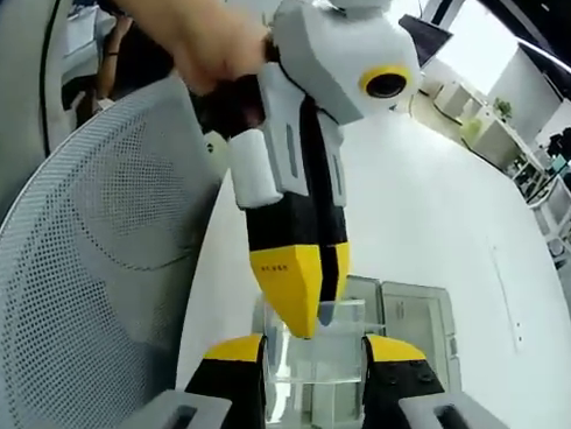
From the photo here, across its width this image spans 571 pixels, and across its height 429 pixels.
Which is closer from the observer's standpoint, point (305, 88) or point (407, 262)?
point (305, 88)

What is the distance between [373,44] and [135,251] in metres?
0.267

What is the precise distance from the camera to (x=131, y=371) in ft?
0.557

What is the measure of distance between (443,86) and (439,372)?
16.365ft

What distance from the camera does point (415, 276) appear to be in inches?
12.52

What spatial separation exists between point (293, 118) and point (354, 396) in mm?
264

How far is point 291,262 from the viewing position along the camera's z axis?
0.103 meters

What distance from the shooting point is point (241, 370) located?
0.236 feet

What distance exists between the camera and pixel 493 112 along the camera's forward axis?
8.325 feet

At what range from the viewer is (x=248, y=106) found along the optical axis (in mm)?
103

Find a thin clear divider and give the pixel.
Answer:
(323, 346)

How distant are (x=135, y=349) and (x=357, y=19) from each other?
30.9 cm

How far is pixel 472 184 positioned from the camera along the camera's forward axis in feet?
1.885

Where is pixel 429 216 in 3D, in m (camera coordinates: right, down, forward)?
(0.273, 0.001, 0.413)

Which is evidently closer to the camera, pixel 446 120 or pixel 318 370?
pixel 318 370

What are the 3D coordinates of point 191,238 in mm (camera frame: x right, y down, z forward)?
(-120, 29, 298)

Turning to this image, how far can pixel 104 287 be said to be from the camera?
184 millimetres

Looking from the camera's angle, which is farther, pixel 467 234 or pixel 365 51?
pixel 467 234
